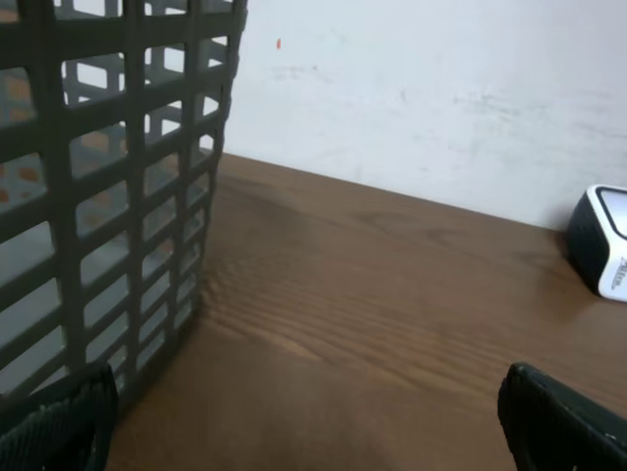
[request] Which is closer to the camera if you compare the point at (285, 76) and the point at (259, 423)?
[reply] The point at (259, 423) is nearer.
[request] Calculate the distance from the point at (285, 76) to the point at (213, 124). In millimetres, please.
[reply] Just about 401 mm.
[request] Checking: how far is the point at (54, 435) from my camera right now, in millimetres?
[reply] I'd estimate 72 mm.
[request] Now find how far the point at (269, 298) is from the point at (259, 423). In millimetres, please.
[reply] That's roughly 123 mm.
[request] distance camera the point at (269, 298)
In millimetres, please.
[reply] 380 mm or so.
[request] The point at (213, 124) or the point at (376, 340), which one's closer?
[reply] The point at (213, 124), it seems.
